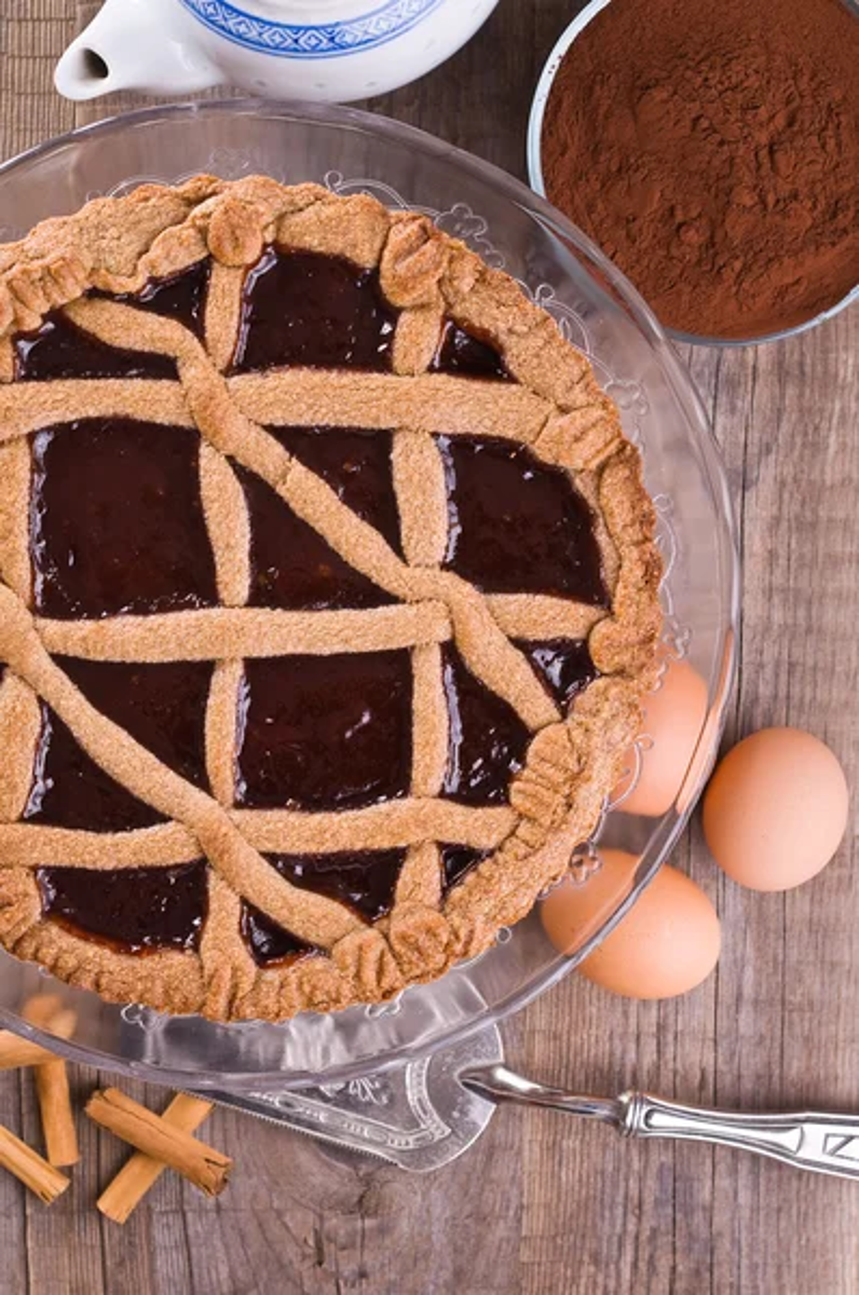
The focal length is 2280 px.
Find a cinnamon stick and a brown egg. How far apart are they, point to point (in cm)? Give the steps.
Cinnamon stick: at (55, 1082), depth: about 73.4 cm
Brown egg: at (644, 931), depth: about 70.9 cm
Difference in the image plane: about 19.5 cm
Depth difference = 73.4 - 70.9 = 2.5 cm
Total distance = sqrt(difference in the image plane^2 + depth difference^2) = sqrt(19.5^2 + 2.5^2) = 19.7 cm
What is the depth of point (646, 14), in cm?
68.8
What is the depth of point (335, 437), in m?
0.634
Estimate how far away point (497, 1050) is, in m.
0.739
